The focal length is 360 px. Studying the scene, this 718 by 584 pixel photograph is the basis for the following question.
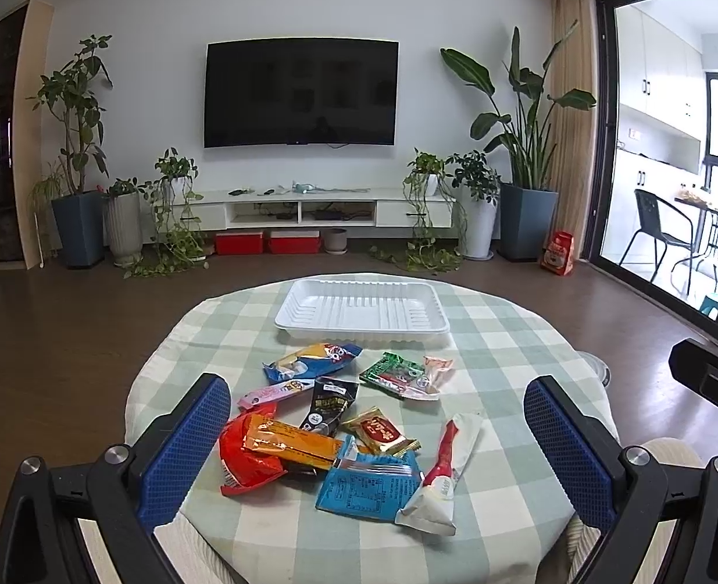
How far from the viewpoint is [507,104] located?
240.2 centimetres

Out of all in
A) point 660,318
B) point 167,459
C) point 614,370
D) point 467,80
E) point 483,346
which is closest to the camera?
point 167,459

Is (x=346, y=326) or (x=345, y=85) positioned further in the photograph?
(x=345, y=85)

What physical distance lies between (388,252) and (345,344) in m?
2.16

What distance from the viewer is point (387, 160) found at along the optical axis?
8.182ft

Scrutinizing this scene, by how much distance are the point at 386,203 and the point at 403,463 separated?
2.34 metres

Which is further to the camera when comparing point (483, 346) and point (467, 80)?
point (467, 80)

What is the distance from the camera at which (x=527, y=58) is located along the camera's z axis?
7.392ft

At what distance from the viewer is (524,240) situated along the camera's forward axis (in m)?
2.57

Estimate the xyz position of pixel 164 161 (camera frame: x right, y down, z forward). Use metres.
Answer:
(-1.402, -0.904, 2.173)

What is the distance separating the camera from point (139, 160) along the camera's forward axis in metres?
2.19

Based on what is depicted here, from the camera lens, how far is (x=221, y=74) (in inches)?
79.19

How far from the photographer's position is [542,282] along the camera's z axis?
231.9 cm

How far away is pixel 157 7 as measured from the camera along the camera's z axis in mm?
1728

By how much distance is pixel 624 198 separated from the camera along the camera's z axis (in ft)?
8.12

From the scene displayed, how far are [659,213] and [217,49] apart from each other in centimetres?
357.9

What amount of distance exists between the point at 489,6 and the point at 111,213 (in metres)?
3.28

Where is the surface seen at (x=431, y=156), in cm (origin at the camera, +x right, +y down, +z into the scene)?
(52.1, -97.7, 243.6)

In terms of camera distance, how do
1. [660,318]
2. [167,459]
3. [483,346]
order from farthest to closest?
[660,318], [483,346], [167,459]

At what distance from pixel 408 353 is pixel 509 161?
102.09 inches

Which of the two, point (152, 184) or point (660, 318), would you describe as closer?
point (660, 318)

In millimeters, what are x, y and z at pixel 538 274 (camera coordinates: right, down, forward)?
(1341, -124, 2463)

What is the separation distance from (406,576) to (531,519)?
0.477 ft
